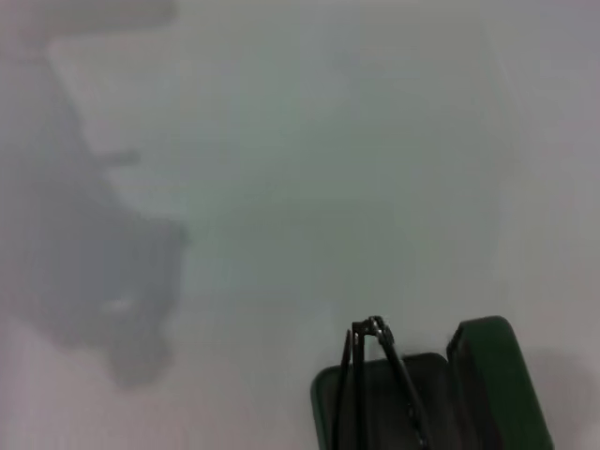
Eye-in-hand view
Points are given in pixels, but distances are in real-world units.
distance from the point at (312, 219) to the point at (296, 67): 10 centimeters
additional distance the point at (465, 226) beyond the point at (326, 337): 4 centimeters
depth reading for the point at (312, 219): 29 centimeters
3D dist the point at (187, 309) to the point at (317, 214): 8 centimeters
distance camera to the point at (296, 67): 34 centimeters
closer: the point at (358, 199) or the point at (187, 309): The point at (187, 309)
